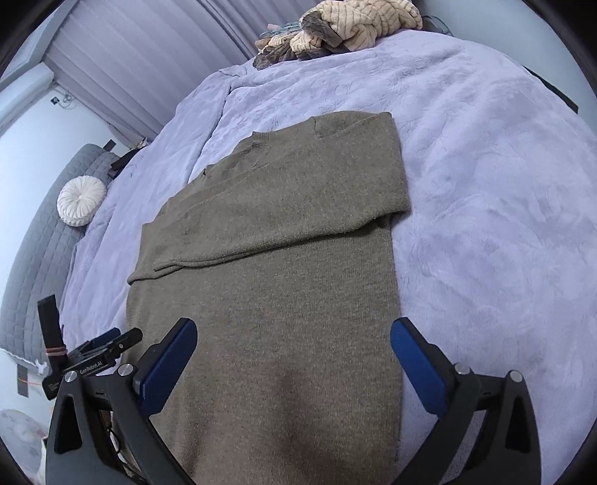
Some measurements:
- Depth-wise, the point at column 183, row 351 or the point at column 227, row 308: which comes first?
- the point at column 183, row 351
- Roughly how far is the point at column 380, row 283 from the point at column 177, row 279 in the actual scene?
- 10.0 inches
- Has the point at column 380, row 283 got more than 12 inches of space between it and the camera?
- no
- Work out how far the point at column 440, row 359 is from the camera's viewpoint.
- 2.6 inches
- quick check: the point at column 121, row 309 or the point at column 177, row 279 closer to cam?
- the point at column 177, row 279
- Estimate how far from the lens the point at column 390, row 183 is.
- 7.0 inches
